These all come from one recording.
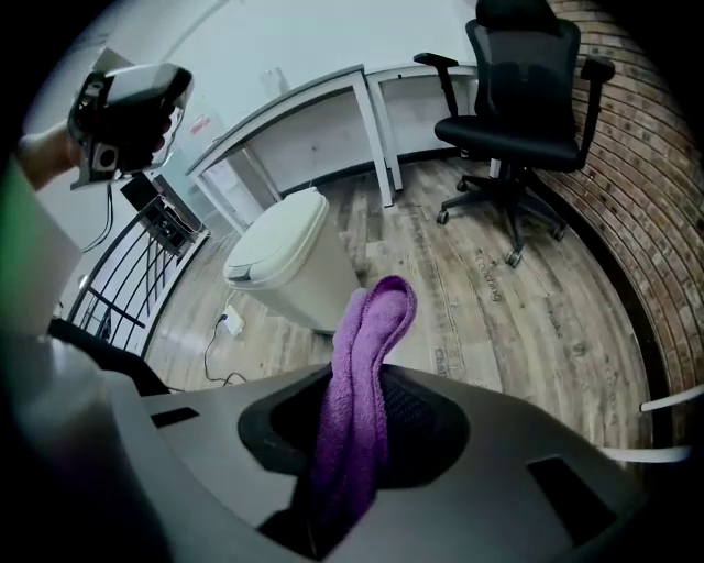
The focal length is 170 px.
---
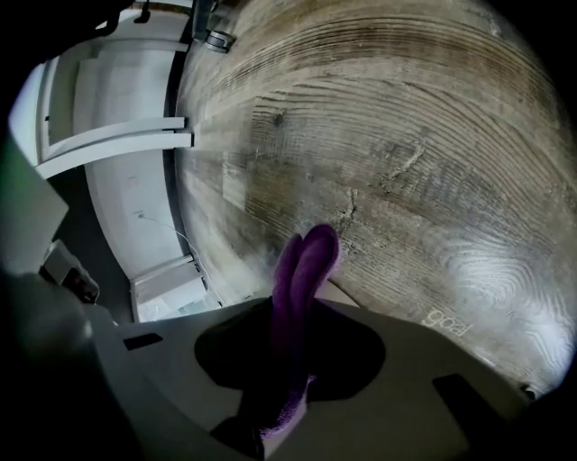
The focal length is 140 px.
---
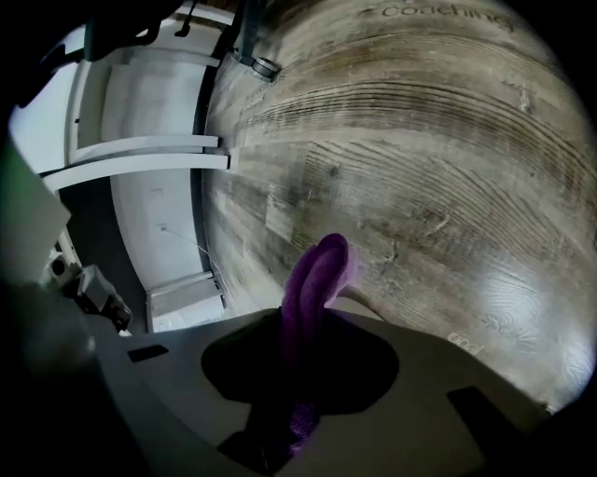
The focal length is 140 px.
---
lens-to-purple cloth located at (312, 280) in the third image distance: 10.3cm
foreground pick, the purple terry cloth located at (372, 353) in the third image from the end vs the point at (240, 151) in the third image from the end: the purple terry cloth located at (372, 353) in the third image from the end
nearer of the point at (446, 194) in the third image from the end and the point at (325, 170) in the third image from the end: the point at (446, 194) in the third image from the end
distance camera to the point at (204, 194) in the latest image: 95.2cm
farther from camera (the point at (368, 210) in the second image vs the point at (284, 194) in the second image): the point at (284, 194) in the second image
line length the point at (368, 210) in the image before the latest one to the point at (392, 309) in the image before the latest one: 11.0cm
